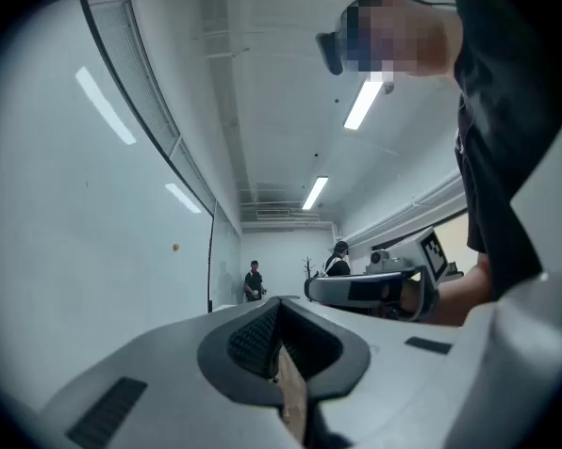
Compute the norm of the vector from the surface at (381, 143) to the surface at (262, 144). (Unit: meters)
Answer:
Looks like 2.252 meters.
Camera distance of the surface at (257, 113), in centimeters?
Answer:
180.3 centimeters or so.
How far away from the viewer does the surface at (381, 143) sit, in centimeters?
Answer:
Roughly 219.4 centimeters from the viewpoint.
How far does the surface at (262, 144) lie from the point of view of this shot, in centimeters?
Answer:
Maybe 237.5 centimeters.
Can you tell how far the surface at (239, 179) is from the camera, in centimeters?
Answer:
Maybe 330.9 centimeters.
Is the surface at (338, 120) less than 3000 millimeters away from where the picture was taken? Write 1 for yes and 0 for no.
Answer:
1
